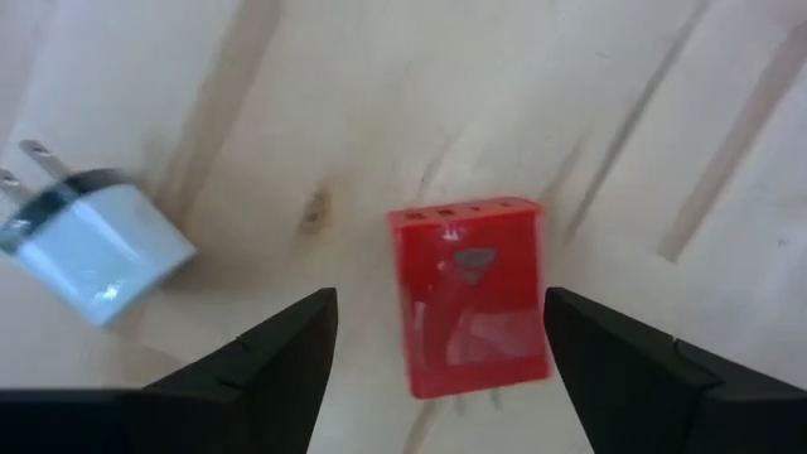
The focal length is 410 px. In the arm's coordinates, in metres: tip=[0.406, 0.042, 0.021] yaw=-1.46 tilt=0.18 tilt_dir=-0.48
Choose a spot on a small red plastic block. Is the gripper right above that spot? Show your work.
Small red plastic block: pixel (470, 296)
Spot straight below the gripper: (442, 297)
Error right in the picture ≈ 0.008 m
Error up in the picture ≈ 0.000 m
Picture right, in the arm's axes = (cos(yaw), sin(yaw)) = (cos(-1.46), sin(-1.46)) = (0.111, -0.994)
Picture up, in the arm's axes = (-sin(yaw), cos(yaw)) = (0.994, 0.111)
Move = error right × picture right + error up × picture up = 0.008 × (0.111, -0.994) + 0.000 × (0.994, 0.111) = (0.001, -0.008) m
New position = tip + move = (0.406, 0.042) + (0.001, -0.008) = (0.407, 0.034) m
Distance to move = √(0.001² + (-0.008)²) = 0.008 m
Lined up (within 0.02 m)? 0.008 < 0.02, so yes
